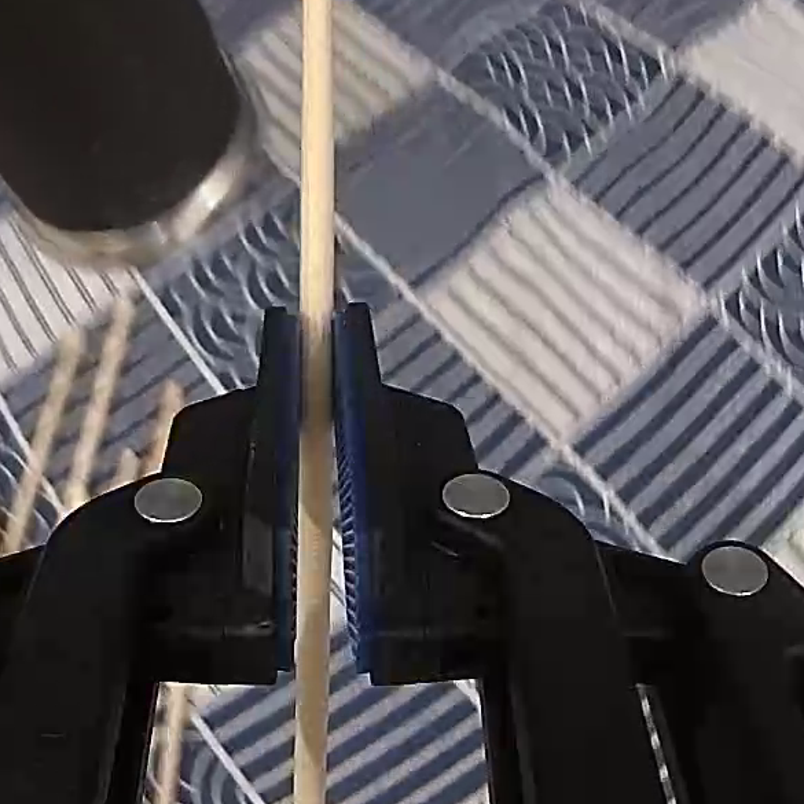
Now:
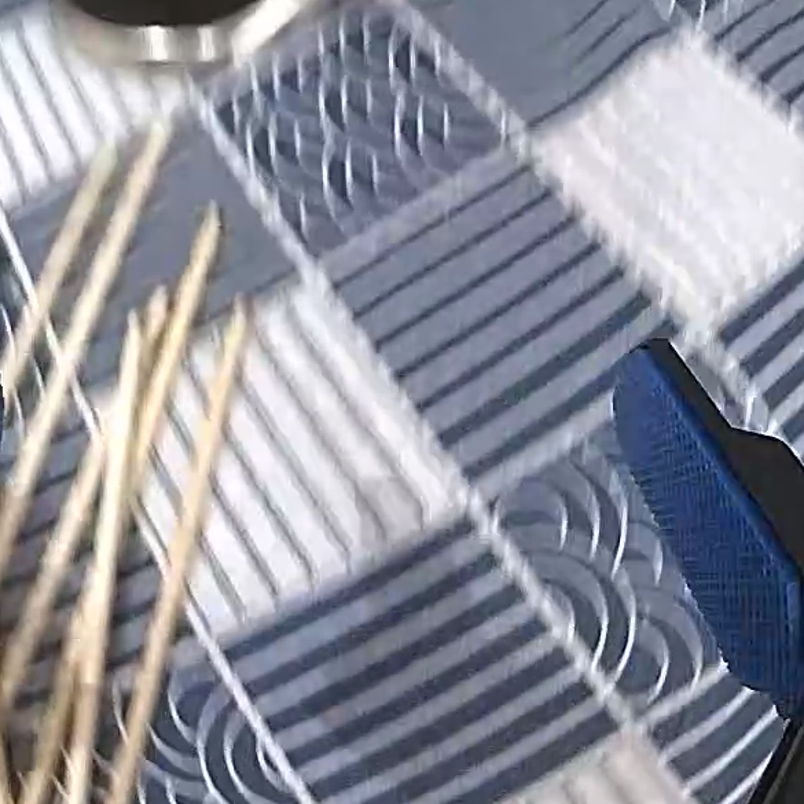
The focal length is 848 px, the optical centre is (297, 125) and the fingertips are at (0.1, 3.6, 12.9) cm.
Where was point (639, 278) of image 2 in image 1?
[514, 401]
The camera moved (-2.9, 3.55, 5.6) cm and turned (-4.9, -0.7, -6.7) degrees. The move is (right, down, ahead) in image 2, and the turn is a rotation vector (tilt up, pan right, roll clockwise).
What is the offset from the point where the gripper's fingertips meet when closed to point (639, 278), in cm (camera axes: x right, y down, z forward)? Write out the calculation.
In image 1: (514, 401)
Lens distortion: too large to triangulate
Depth by eye ≈ 21.6 cm
Right of the camera ≈ 9.4 cm
Down from the camera ≈ 4.2 cm
Offset = (right, down, depth) - fingertips = (9.4, 4.2, 21.6) - (0.1, 3.6, 12.9) = (9.3, 0.6, 8.7) cm
Would closing now pinch that exact spot? no
